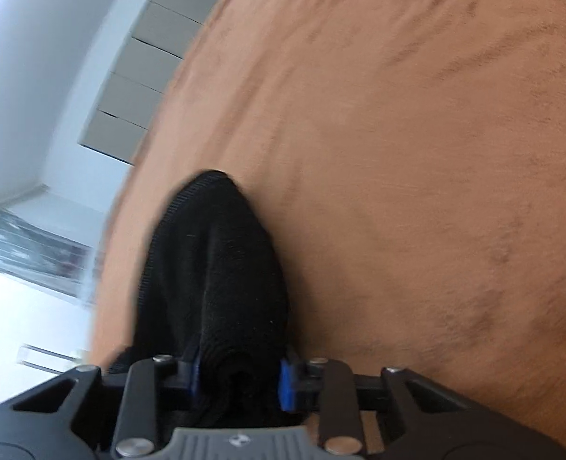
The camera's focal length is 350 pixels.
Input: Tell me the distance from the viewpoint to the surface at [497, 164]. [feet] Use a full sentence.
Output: In this image, the depth of the surface at [497, 164] is roughly 0.4 feet.
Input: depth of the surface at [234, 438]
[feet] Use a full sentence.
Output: In camera coordinates, the surface at [234, 438] has a depth of 0.2 feet.
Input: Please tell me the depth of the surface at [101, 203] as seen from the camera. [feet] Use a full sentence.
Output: Seen from the camera, the surface at [101, 203] lies at a depth of 12.0 feet.
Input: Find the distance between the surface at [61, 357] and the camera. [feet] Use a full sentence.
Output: The depth at the surface at [61, 357] is 5.7 feet.
